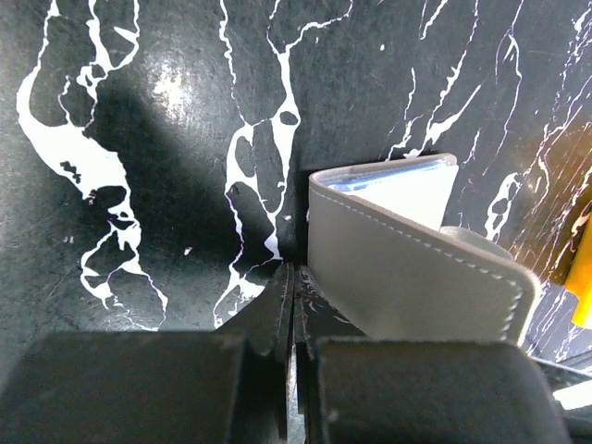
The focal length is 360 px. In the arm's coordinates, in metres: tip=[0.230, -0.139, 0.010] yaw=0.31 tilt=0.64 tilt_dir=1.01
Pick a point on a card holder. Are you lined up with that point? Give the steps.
Card holder: pixel (410, 279)
Where the gripper would land if lowered straight down: (289, 268)
Gap right in the picture ~ 0.007 m
Gap up in the picture ~ 0.026 m, ignoring height (the point only appears below the landing spot because of the viewpoint)
Picture right, in the arm's axes = (cos(yaw), sin(yaw)) = (cos(0.31), sin(0.31)) = (0.952, 0.305)
Picture up, in the arm's axes = (-sin(yaw), cos(yaw)) = (-0.305, 0.952)
Move = gap right * picture right + gap up * picture up = 0.007 * (0.952, 0.305) + 0.026 * (-0.305, 0.952) = (-0.001, 0.027) m
New position = tip + move = (0.230, -0.139) + (-0.001, 0.027) = (0.229, -0.112) m
Length of the move = sqrt((-0.001)**2 + 0.027**2) = 0.027 m
Lined up (within 0.02 m)? 0.027 >= 0.02, so no
